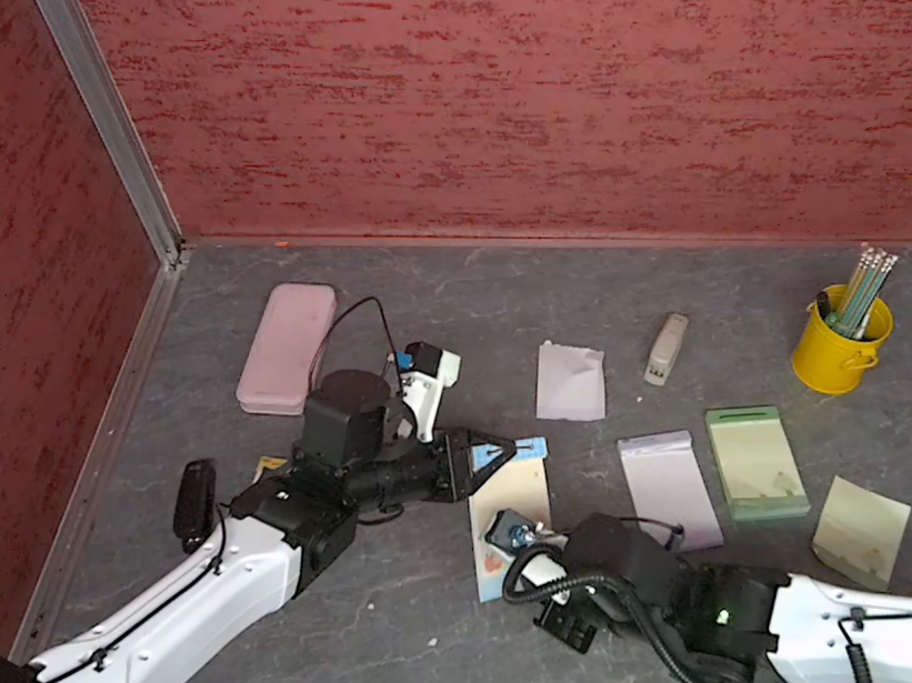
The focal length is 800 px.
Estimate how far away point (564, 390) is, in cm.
105.7
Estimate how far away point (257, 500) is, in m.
0.616
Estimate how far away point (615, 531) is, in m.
0.604
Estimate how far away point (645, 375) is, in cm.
108.0
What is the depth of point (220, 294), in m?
1.175
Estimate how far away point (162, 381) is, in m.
1.072
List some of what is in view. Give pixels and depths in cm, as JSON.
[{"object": "yellow pencil cup", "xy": [828, 361], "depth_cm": 101.8}, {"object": "bundle of pencils", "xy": [871, 268], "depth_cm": 97.9}]
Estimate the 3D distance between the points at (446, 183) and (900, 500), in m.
0.735
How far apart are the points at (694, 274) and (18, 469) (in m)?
0.912
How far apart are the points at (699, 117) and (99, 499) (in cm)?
91.1
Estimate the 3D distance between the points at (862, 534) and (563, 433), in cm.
37.1
